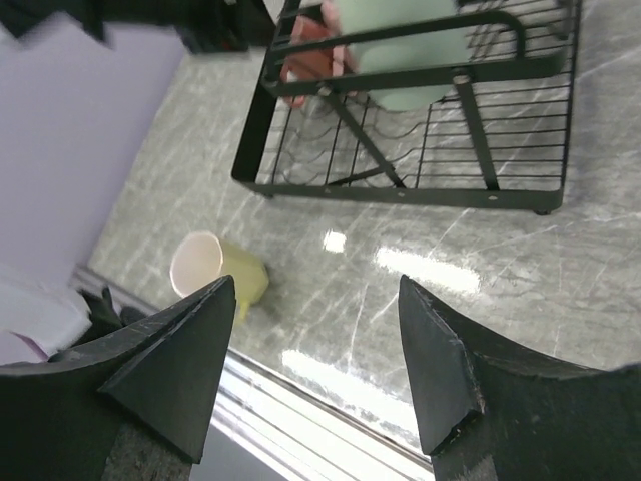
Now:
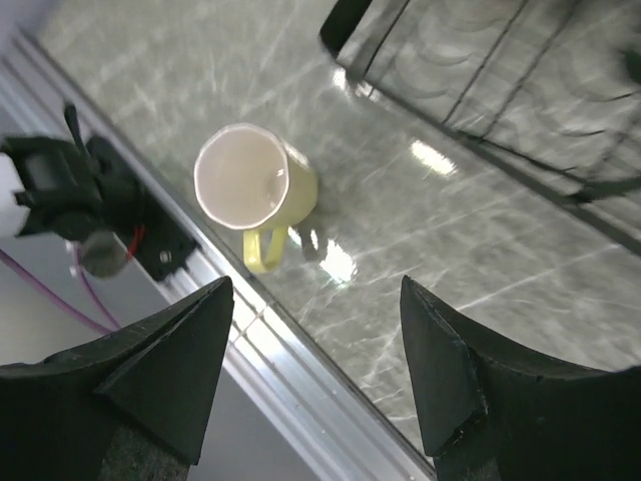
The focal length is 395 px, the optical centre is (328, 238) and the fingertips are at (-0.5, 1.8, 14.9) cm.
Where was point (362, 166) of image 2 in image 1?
[291, 244]
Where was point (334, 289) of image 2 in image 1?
[299, 336]
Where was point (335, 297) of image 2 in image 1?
[301, 341]
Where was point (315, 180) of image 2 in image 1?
[261, 263]
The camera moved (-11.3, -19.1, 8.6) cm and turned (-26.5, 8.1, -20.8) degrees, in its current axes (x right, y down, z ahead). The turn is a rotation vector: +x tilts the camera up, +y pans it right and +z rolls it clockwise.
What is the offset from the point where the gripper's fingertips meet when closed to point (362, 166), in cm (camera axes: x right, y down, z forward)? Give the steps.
Match in image 1: (291, 244)
Lens distortion: small
Without the rotation = (291, 244) rotated by (26.5, -8.1, 20.8) degrees = (263, 23)
Shift in y = 23 - 166 = -143 px
Pixels from centre = 23 - 238 = -215 px
Depth = (focal length * move down - pixels from centre * move ahead) / shift = (395 * (-19.1) - (-215) * 8.6) / (-143) = (-7544.5 - (-1849)) / (-143) = -5695.5 / (-143) = 39.8 cm
Right of the camera = (x - centre x) * depth / focal length = (362 - 328) * 39.8 / 395 = 3.4 cm
Down from the camera = (y - centre y) * depth / focal length = (166 - 238) * 39.8 / 395 = -7.3 cm
From the fingertips = (right, down, depth) - fingertips = (3.4, -7.3, 39.8) - (-0.5, 1.8, 14.9) = (3.9, -9.1, 24.9) cm
Between the fingers? no
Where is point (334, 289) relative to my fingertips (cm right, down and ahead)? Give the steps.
Match in image 1: (299, 336)
Lens distortion: small
Without the rotation = (299, 336) rotated by (26.5, -8.1, 20.8) degrees = (242, 126)
Shift in y = 126 - 289 = -163 px
Pixels from centre = 126 - 238 = -112 px
Depth = (focal length * move down - pixels from centre * move ahead) / shift = (395 * (-19.1) - (-112) * 8.6) / (-163) = (-7544.5 - (-963.2)) / (-163) = -6581.3 / (-163) = 40.4 cm
Right of the camera = (x - centre x) * depth / focal length = (334 - 328) * 40.4 / 395 = 0.6 cm
Down from the camera = (y - centre y) * depth / focal length = (289 - 238) * 40.4 / 395 = 5.2 cm
From the fingertips = (right, down, depth) - fingertips = (0.6, 5.2, 40.4) - (-0.5, 1.8, 14.9) = (1.1, 3.4, 25.5) cm
Between the fingers? no
